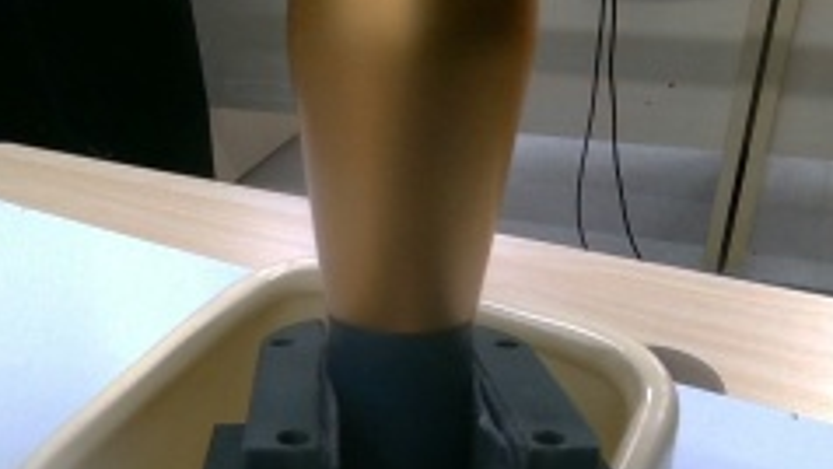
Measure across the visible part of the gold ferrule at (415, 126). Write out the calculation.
Physical size ≈ 2.0 cm
Edges: (302, 126), (516, 126)
Size in the image = 516 - 302 = 214 px
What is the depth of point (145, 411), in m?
0.13
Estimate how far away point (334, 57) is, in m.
0.07
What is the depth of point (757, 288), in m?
0.33
